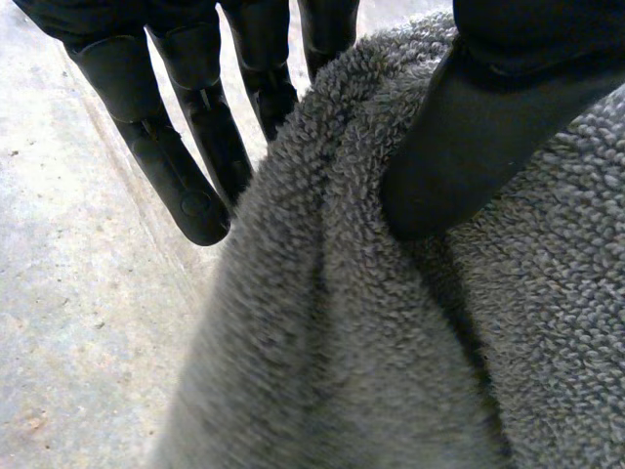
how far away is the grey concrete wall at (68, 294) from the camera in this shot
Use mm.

Maybe 555 millimetres.

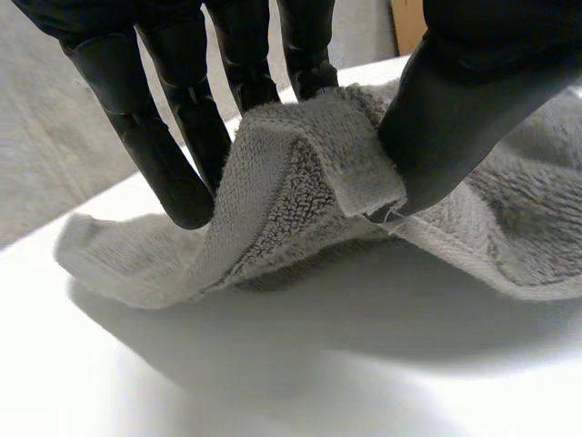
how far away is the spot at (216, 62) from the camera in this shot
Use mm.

Maybe 751 millimetres.

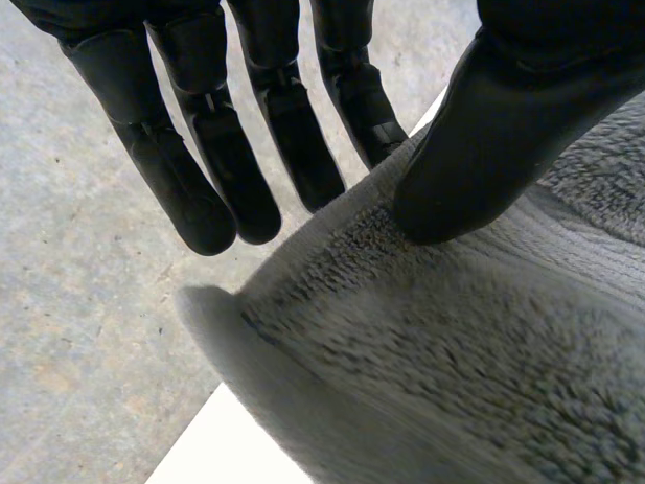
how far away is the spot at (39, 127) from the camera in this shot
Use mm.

Maybe 465 millimetres.

